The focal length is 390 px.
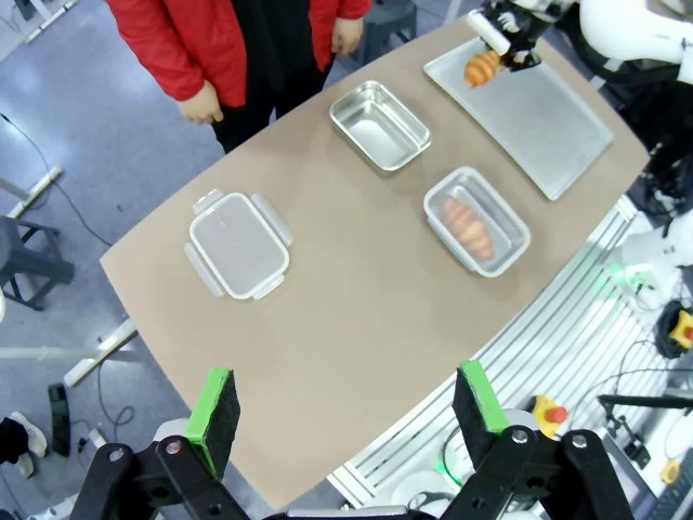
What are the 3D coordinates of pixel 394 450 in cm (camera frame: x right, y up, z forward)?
(10.2, -38.9, 76.5)

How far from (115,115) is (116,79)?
270 millimetres

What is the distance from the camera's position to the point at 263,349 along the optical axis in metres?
0.67

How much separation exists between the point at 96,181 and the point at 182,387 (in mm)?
1514

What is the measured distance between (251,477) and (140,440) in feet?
3.68

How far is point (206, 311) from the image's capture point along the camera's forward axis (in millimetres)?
677

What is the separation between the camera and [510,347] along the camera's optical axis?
814 mm

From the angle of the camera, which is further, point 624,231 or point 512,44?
point 624,231

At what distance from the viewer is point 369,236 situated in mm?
714

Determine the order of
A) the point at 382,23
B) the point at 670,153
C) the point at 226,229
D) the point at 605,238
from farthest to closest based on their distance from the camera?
the point at 670,153 > the point at 382,23 > the point at 605,238 > the point at 226,229

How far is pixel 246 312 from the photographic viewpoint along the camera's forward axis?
679 mm

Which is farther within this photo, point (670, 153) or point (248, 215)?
point (670, 153)

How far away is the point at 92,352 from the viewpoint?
138.8 centimetres

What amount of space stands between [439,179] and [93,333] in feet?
5.20

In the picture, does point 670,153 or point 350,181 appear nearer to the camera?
point 350,181

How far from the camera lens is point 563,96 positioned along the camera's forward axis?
80.3 centimetres

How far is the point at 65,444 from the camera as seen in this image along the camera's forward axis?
134.8 cm

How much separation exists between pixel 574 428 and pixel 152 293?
38.63 inches

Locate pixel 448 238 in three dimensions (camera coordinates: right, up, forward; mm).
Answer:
(176, 46, 660)

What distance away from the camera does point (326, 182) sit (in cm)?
73.3

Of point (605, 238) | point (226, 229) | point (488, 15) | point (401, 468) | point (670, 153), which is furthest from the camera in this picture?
point (670, 153)

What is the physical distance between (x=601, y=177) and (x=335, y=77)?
144.4cm

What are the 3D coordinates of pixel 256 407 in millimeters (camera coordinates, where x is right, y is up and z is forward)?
(-157, -248, 645)
